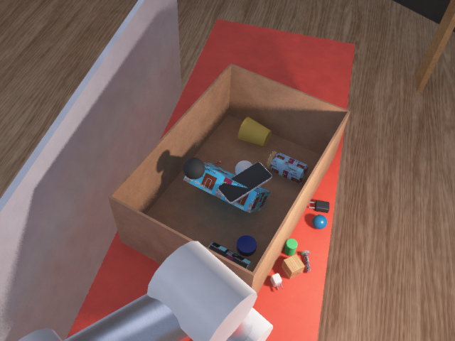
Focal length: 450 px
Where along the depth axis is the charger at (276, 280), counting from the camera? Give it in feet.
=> Around 3.9 feet.
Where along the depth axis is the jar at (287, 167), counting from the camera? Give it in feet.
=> Around 4.5 feet.
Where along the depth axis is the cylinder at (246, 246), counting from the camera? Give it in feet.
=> Around 4.1 feet.
